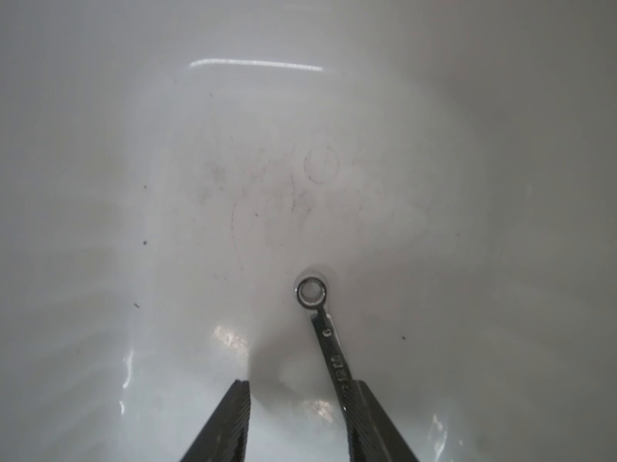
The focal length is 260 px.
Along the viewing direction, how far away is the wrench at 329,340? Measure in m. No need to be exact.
~0.10 meters
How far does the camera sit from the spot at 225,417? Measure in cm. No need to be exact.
~7 centimeters
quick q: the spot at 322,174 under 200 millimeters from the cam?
yes
